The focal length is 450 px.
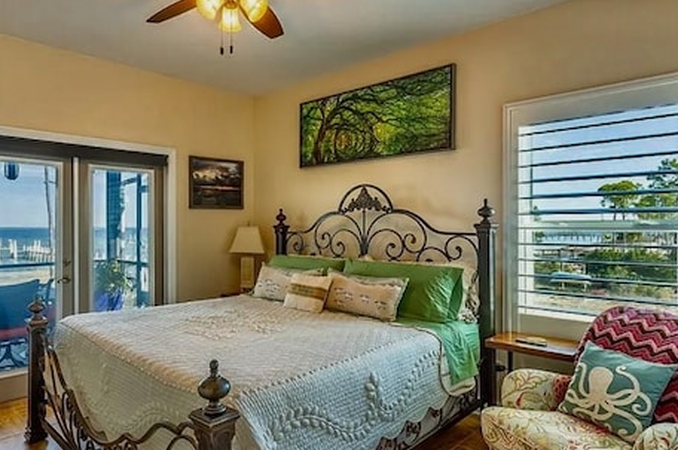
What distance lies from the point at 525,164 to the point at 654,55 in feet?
2.76

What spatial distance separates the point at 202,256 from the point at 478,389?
267cm

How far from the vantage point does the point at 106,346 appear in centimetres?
211

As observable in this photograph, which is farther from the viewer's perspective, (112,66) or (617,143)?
(112,66)

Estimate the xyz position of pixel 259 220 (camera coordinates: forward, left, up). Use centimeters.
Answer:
(477, 87, 5)

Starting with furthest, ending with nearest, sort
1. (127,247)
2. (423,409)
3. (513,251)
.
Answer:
(127,247), (513,251), (423,409)

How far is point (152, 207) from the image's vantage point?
4004mm

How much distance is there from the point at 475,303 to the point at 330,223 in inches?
60.3

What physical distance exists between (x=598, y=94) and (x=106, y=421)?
320 cm

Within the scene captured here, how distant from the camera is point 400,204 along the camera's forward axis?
3.72 meters

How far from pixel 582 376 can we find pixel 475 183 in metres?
1.52

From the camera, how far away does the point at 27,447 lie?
2.43m

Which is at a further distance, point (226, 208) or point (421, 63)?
point (226, 208)

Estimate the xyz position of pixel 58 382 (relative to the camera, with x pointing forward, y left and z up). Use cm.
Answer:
(236, 158, -89)

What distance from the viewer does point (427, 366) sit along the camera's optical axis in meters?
2.46

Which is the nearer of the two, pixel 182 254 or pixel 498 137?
pixel 498 137

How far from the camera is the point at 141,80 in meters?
3.80

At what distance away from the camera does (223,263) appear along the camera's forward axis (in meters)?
4.49

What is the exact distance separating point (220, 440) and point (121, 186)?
311cm

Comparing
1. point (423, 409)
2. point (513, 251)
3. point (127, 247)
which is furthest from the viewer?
point (127, 247)

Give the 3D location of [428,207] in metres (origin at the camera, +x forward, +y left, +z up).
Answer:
(3.58, -0.67, 0.14)

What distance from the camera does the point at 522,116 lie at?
3124 millimetres

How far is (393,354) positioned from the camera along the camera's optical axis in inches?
88.9
